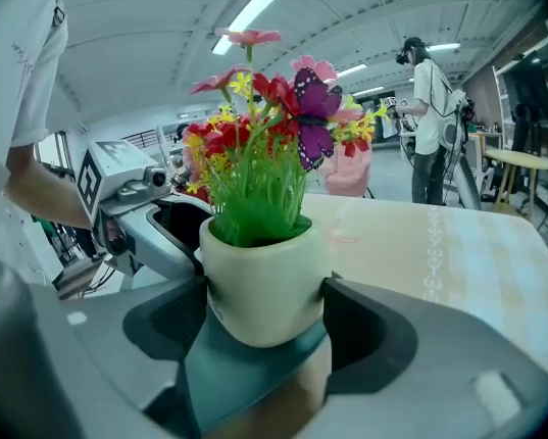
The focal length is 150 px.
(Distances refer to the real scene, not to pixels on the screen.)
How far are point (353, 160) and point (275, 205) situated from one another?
2.199m

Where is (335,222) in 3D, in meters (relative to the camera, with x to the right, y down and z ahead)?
(0.110, 0.006, 0.270)

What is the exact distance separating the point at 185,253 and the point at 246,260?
0.218 ft

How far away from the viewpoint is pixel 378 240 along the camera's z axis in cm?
19.5

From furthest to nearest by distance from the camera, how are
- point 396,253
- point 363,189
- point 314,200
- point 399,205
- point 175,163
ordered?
1. point 175,163
2. point 363,189
3. point 314,200
4. point 399,205
5. point 396,253

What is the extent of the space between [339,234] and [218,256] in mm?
203

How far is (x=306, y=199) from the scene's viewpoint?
0.405 metres

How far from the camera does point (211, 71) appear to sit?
7.307 ft

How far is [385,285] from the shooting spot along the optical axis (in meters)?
0.134

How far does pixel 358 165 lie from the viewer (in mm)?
1708

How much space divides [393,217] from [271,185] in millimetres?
251

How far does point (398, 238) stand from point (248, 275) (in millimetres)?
215

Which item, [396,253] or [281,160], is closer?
[281,160]

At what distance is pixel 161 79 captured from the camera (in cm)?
180.7

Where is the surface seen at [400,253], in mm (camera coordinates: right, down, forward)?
(155, 44, 161)

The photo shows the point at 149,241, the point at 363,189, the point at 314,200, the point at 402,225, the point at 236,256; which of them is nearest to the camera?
the point at 236,256

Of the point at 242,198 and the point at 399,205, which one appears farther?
the point at 399,205

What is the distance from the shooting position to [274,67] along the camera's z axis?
8.359ft

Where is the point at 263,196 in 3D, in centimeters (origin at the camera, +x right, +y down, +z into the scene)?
(-0.5, -1.2, 8.0)

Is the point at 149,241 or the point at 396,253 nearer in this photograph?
the point at 149,241

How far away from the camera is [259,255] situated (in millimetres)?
72

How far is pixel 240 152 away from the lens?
76mm

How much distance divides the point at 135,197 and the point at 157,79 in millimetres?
3672
